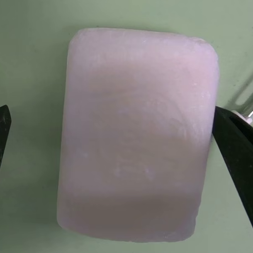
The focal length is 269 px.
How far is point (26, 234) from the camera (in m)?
0.143
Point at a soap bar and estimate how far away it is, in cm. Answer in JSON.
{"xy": [136, 134], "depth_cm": 9.9}
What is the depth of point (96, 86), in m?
0.100
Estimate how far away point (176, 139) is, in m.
0.100
